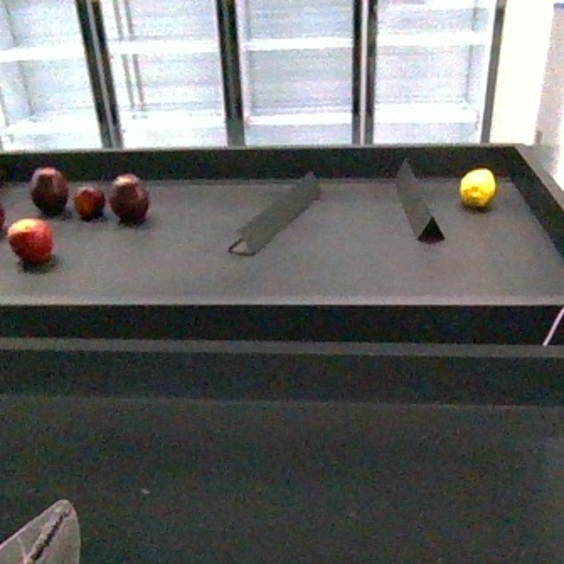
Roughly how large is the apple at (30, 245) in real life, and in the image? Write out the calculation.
True span ≈ 7.5 cm
Edge pixels: (30, 219), (30, 263)
Apparent span = 263 - 219 = 44 px
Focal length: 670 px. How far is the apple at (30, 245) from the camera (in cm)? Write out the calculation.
Depth = focal length × true span / apparent span = 670 × 7.5 / 44 = 114.2 cm
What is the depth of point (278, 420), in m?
0.79
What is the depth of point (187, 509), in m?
0.67
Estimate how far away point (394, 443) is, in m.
0.75
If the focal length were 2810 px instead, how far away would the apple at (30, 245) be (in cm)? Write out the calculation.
Depth = focal length × true span / apparent span = 2810 × 7.5 / 44 = 479.0 cm
